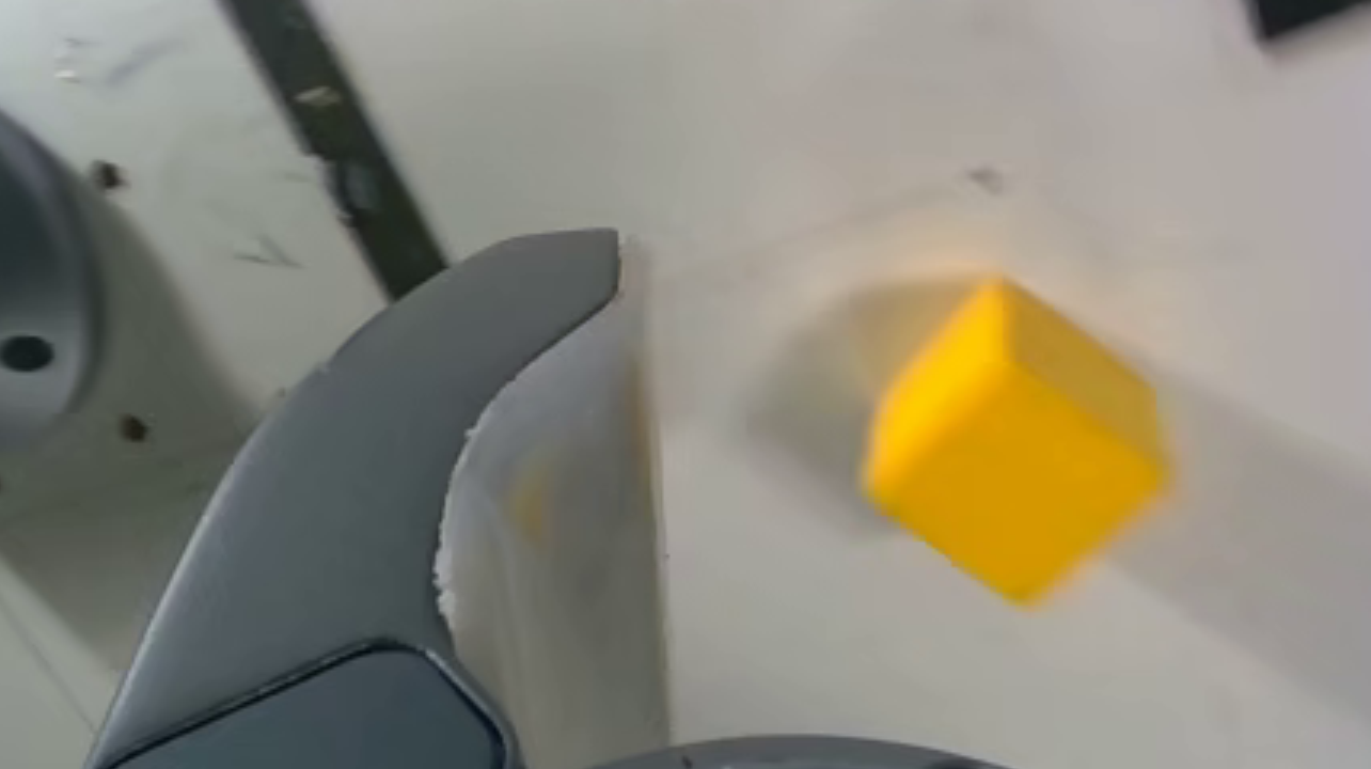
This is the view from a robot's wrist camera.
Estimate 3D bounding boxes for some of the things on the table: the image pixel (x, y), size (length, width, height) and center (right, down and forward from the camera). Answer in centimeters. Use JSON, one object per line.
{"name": "yellow cube", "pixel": [1013, 443], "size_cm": [4.4, 4.4, 3.6], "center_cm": [6.5, 0.8, 25.3]}

